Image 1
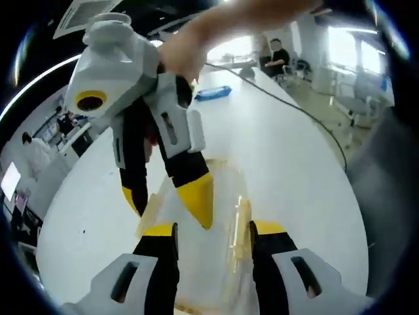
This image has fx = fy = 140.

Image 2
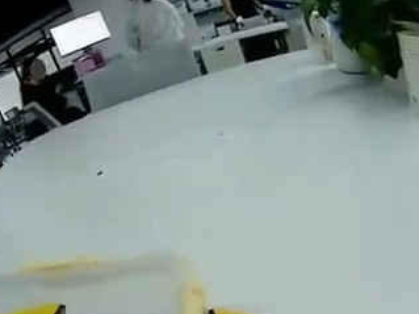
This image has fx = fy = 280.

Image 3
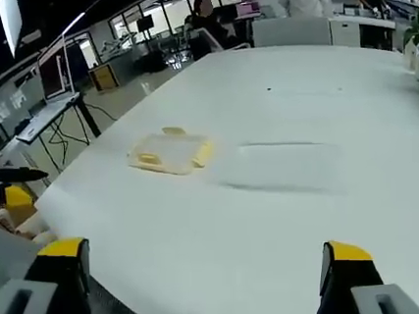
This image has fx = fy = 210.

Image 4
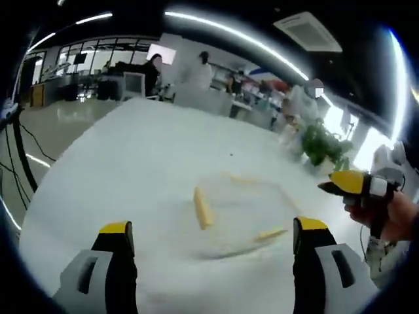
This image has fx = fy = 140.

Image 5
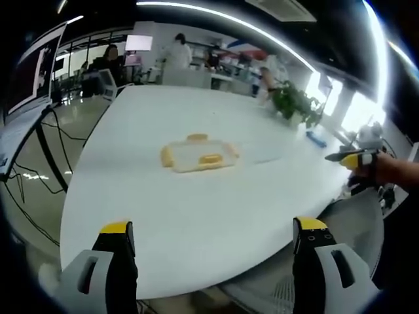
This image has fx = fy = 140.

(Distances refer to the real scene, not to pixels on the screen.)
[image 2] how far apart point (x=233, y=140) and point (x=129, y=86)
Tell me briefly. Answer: Straight line: 70.7 centimetres.
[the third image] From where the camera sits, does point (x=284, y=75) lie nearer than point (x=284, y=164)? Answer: no
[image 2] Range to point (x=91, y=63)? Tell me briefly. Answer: 271.6 centimetres or so.
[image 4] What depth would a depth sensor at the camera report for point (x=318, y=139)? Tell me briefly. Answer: I'd say 57.8 centimetres.
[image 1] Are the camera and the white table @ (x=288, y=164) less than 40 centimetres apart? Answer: yes
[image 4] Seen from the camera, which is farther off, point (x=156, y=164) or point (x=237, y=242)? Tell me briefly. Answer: Probably point (x=156, y=164).
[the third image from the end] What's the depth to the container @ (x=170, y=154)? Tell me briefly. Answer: Close to 42.2 centimetres.
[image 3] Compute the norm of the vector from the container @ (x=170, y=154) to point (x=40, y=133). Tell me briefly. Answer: That's roughly 48.4 centimetres.
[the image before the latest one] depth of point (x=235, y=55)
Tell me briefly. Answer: Point (x=235, y=55) sits about 401.5 centimetres away.
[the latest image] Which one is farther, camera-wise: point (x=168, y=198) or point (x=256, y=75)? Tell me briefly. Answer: It would be point (x=256, y=75).
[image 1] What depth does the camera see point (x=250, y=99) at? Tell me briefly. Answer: Looks like 51.7 centimetres.
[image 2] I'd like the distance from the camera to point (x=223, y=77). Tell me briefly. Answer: Maybe 85.7 centimetres.
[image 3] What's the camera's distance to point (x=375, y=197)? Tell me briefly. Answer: 22.3 centimetres from the camera.
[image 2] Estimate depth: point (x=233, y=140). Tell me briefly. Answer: Around 41.7 centimetres.
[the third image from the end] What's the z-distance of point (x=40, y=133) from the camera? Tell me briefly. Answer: The camera is 50.9 centimetres from point (x=40, y=133).
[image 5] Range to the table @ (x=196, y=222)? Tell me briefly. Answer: Roughly 21.8 centimetres from the viewpoint.
